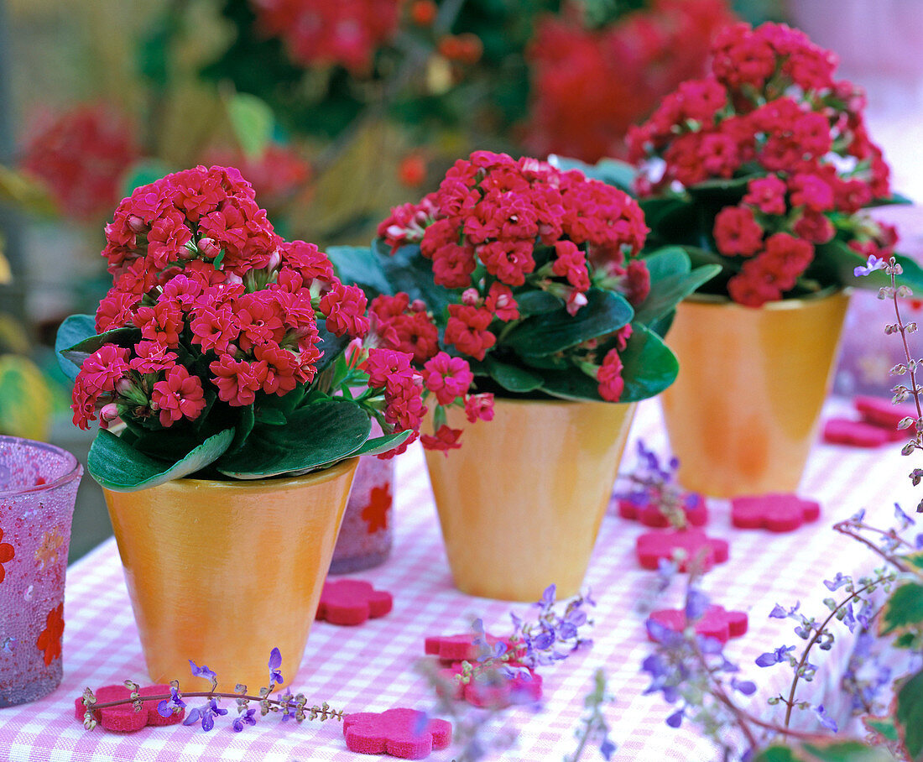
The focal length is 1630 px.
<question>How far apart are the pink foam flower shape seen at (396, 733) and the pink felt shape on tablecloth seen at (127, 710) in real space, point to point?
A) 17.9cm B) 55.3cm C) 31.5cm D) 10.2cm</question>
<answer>D) 10.2cm</answer>
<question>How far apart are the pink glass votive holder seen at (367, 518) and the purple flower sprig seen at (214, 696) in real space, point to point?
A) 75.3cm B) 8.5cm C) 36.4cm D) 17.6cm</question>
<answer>D) 17.6cm</answer>
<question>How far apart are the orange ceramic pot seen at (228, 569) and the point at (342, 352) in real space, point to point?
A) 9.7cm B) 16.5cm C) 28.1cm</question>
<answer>A) 9.7cm</answer>
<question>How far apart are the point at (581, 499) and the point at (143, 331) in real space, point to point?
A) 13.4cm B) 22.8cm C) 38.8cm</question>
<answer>B) 22.8cm</answer>
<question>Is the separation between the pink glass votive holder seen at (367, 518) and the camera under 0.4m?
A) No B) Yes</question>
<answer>A) No</answer>
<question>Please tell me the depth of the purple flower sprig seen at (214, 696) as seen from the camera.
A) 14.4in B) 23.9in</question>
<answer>B) 23.9in</answer>
